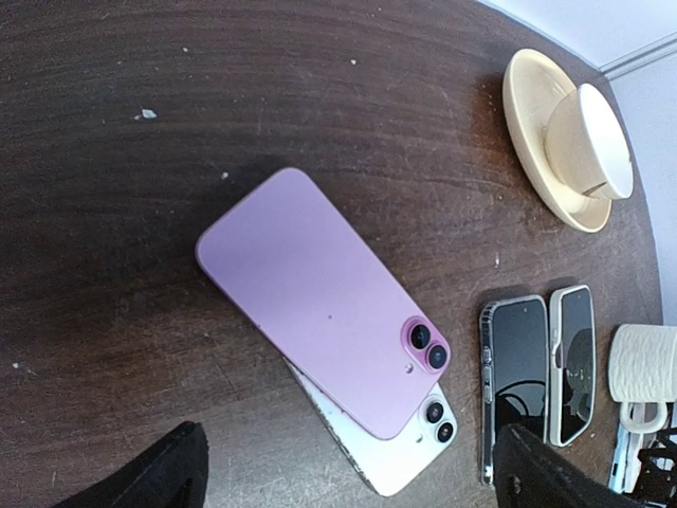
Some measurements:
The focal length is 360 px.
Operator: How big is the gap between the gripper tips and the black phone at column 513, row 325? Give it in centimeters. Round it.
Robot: 19 cm
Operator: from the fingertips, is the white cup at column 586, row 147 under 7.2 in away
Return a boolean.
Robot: False
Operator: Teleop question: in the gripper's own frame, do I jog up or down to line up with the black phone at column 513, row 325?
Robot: Down
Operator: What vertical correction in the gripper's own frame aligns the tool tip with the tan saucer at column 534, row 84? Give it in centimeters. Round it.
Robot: Up by 13 cm
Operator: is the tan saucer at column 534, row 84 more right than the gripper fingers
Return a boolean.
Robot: True
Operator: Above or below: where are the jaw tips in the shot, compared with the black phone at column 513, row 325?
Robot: Below
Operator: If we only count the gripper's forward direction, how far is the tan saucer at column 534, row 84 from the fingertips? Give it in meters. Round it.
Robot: 0.30 m
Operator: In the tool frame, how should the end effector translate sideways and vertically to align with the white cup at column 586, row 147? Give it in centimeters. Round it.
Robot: Right by 20 cm, up by 8 cm
